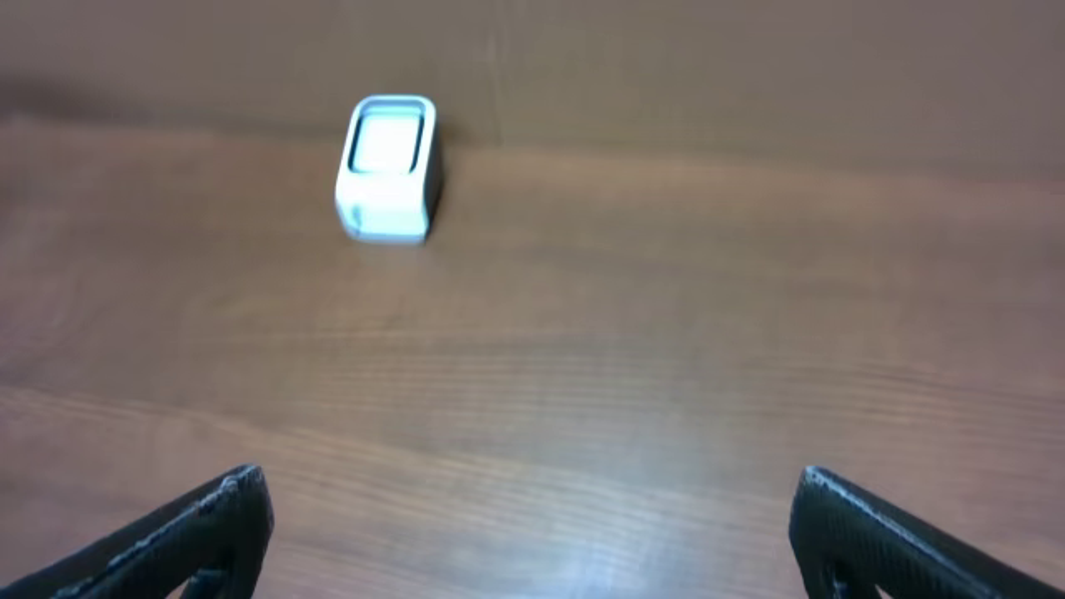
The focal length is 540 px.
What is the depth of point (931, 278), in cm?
48.1
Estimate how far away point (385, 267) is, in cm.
54.3
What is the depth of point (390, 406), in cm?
45.2
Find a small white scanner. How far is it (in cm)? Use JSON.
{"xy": [390, 177], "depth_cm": 52.4}
